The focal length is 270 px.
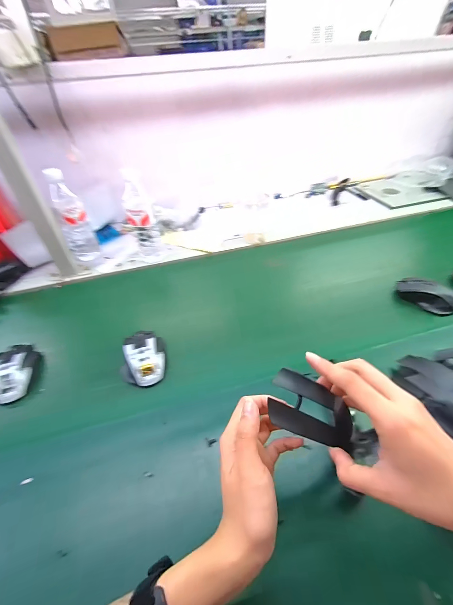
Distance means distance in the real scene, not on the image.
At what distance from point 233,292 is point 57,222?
0.533m

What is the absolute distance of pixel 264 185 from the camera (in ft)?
3.221

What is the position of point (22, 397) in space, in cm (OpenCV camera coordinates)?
(-34.3, 15.9, 45.9)

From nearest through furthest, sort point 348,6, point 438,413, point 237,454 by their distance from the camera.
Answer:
point 237,454 → point 438,413 → point 348,6

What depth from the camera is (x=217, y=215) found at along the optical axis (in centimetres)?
88.4

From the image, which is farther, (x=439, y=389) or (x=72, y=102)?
(x=72, y=102)

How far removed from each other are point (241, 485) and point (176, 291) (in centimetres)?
72.0

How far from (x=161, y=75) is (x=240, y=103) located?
24.8cm

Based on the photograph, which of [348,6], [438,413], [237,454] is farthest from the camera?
[348,6]

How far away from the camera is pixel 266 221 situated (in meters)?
0.903

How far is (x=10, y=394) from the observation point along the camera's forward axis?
0.446 m

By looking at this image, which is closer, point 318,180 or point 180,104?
point 180,104

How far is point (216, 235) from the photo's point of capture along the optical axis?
0.835 meters

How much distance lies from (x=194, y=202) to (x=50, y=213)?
0.462 meters

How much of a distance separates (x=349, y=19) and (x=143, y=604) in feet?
4.616

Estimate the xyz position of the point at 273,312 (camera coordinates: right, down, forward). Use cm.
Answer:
(15.9, 3.4, 92.0)

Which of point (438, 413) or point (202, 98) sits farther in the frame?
point (202, 98)

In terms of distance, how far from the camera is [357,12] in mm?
883

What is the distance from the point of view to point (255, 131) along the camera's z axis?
914mm

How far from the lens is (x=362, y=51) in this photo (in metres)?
0.912

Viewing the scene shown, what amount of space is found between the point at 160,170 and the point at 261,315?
57.1 cm

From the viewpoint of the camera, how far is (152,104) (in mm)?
774

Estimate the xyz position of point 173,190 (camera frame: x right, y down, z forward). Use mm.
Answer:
(-177, -374, 906)
